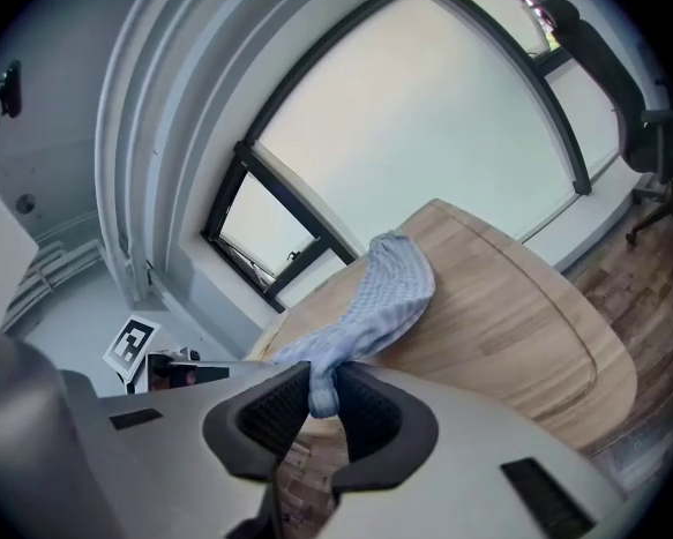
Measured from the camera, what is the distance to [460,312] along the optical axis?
0.724ft

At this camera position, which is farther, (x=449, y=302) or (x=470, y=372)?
(x=449, y=302)

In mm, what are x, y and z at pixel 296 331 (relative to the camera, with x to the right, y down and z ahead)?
(-165, 258, 679)

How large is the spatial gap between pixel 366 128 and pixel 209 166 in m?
1.013

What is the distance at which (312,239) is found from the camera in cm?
135.1

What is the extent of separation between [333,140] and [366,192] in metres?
0.382

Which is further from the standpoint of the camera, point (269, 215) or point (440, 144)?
point (269, 215)

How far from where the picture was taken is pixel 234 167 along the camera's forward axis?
105.0cm

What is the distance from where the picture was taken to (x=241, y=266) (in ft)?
4.985

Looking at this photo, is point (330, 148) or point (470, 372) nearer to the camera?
point (470, 372)

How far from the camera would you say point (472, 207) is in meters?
0.913

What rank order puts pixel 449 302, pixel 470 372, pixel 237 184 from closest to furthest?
pixel 470 372 → pixel 449 302 → pixel 237 184

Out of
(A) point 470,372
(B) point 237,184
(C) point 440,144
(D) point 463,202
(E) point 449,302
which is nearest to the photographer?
(A) point 470,372

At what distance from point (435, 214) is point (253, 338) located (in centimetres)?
175.3

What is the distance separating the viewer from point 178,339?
4.563 feet

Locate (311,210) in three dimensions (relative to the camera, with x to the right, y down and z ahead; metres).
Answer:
(-0.160, -0.380, 1.082)

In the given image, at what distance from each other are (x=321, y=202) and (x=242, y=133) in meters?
0.721

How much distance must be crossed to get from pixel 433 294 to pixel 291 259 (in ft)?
4.426

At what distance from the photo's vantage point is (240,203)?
1.285 meters

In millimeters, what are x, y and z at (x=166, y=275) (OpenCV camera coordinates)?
(-1948, 50, 1491)

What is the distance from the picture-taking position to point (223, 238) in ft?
4.876

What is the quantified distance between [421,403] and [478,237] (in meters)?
0.367

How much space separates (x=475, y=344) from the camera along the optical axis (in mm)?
170
